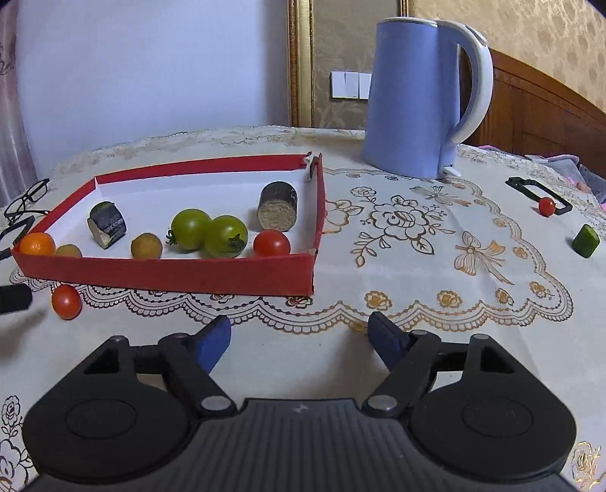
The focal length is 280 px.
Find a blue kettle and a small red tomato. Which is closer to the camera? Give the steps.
Blue kettle: at (415, 125), depth: about 32.2 cm
Small red tomato: at (270, 243), depth: about 19.7 cm
Comparison: 19.7 < 32.2
Answer: small red tomato
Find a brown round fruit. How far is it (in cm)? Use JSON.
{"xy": [146, 246], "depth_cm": 19.3}
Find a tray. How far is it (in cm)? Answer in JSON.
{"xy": [150, 195], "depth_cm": 32.0}
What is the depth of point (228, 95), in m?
0.835
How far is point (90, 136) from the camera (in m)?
0.829
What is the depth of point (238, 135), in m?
0.563
